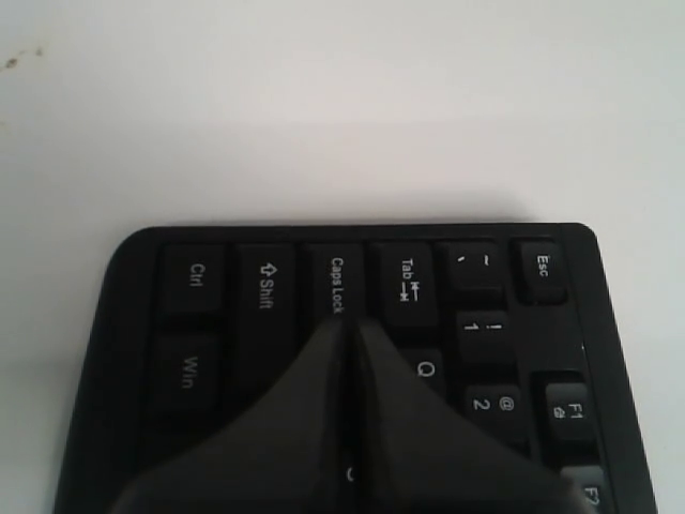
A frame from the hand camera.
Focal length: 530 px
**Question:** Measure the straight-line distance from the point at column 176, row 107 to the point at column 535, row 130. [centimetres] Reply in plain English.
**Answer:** The actual distance between the point at column 176, row 107 and the point at column 535, row 130 is close to 12.7 centimetres.

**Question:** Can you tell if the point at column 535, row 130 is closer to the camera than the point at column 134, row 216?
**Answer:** No.

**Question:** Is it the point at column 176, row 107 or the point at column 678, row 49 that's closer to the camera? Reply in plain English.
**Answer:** Between the point at column 678, row 49 and the point at column 176, row 107, the nearer to the camera turns out to be the point at column 176, row 107.

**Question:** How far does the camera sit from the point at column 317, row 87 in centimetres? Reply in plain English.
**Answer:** The scene depth at the point at column 317, row 87 is 19.0 centimetres.

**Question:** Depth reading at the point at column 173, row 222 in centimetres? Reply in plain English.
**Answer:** Along the camera's viewing axis, the point at column 173, row 222 is 16.6 centimetres out.

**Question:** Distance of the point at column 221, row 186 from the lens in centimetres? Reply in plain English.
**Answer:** The depth of the point at column 221, row 186 is 17.2 centimetres.

